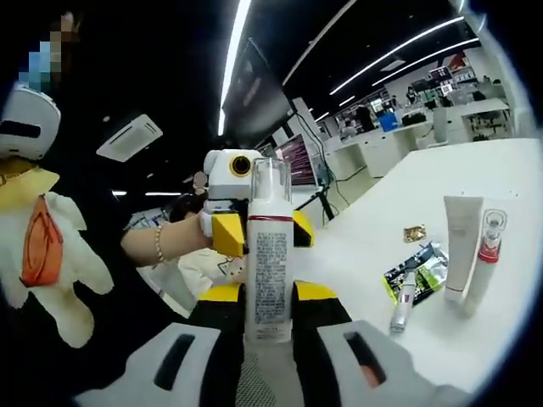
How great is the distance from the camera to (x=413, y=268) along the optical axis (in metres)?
0.27

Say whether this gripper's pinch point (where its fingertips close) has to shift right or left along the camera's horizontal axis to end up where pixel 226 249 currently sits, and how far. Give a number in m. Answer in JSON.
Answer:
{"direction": "left", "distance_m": 0.039}

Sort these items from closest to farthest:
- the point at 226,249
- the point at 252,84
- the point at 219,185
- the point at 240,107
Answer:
1. the point at 226,249
2. the point at 219,185
3. the point at 252,84
4. the point at 240,107

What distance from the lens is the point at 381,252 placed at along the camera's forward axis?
0.38 meters

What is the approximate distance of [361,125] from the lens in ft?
12.78

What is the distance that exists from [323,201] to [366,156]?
8.020 feet

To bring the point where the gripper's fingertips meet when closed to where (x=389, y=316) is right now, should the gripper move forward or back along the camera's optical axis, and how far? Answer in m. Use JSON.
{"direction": "forward", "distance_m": 0.088}

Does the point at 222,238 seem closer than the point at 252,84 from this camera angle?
Yes

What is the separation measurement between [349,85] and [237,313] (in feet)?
20.75

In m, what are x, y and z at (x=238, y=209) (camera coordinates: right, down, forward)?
(-0.037, 0.006, 0.215)

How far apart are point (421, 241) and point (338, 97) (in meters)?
5.94

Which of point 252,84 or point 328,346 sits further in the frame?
point 252,84

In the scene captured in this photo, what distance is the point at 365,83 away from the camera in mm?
4100

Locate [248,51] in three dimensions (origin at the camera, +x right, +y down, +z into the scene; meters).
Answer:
(-0.081, -0.584, 0.497)

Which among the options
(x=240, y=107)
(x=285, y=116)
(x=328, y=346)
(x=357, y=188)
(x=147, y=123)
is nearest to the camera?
(x=328, y=346)

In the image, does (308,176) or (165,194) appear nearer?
(308,176)

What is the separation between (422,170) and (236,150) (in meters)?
0.84

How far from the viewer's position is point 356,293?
31.7cm

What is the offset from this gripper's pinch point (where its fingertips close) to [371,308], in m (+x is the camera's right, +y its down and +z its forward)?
(0.184, 0.144, 0.133)

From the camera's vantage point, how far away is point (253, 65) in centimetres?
53.4

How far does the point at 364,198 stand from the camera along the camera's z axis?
72.4 centimetres

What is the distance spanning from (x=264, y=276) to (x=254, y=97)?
743 millimetres

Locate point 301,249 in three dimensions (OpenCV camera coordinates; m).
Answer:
(0.117, 0.166, 0.632)

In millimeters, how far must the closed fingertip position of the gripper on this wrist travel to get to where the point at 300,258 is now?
482

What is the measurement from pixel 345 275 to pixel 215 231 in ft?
1.26

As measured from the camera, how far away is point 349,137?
386.6 cm

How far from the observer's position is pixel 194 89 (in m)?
2.23
